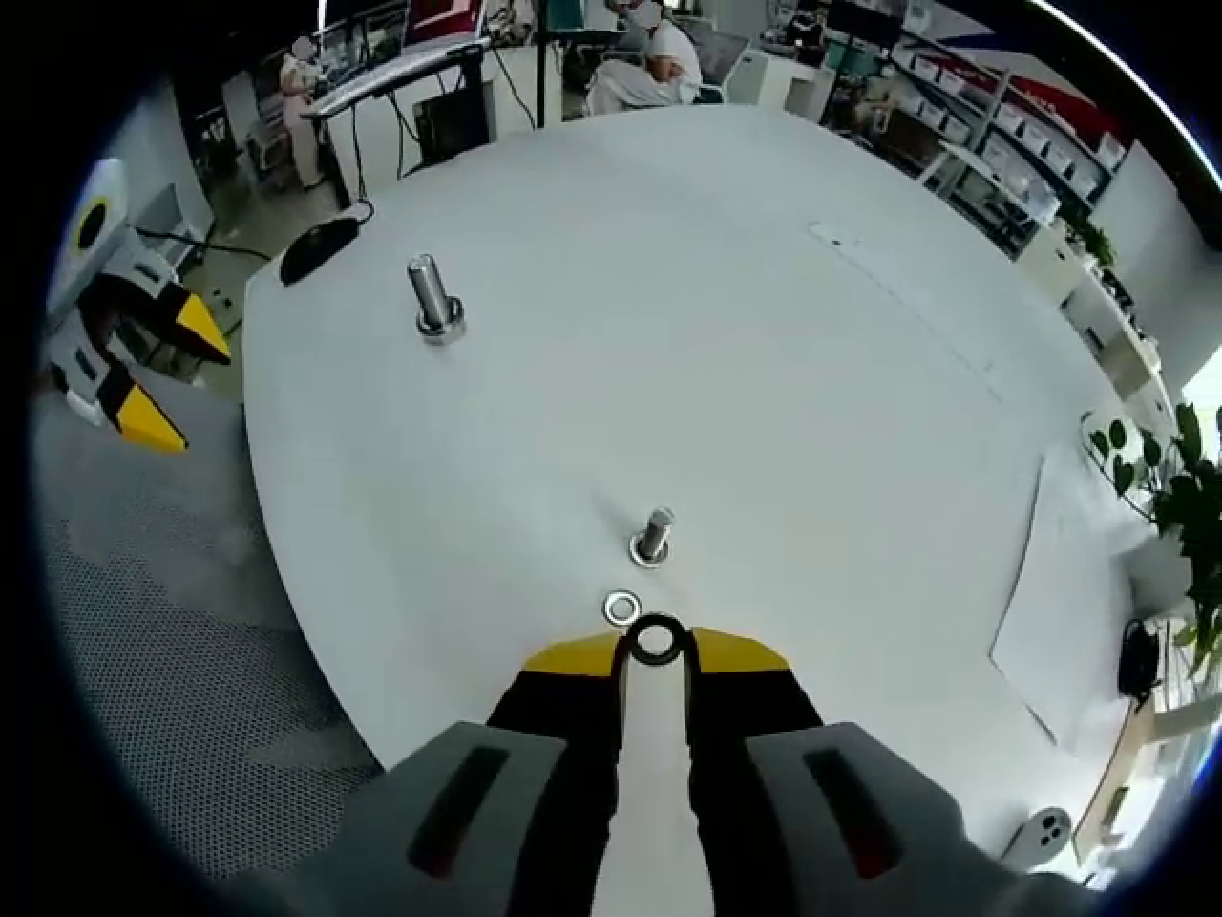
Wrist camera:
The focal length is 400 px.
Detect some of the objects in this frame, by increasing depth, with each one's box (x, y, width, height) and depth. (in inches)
silver metal bolt: [630, 508, 44, 61], 7.1 in
silver metal bolt: [409, 254, 57, 90], 9.8 in
silver metal washer: [416, 298, 50, 48], 10.1 in

